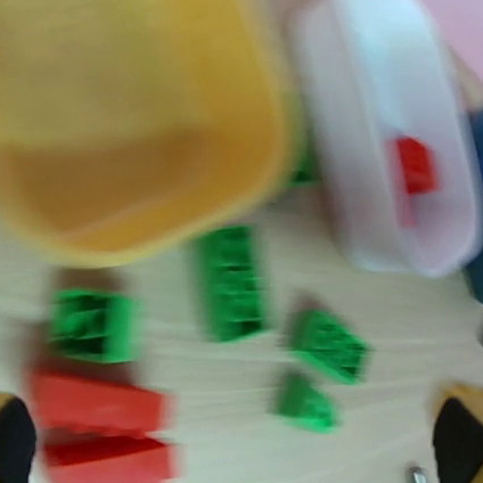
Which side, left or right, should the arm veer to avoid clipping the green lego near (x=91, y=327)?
Right.
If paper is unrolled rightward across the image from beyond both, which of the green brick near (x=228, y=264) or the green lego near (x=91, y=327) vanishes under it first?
The green lego.
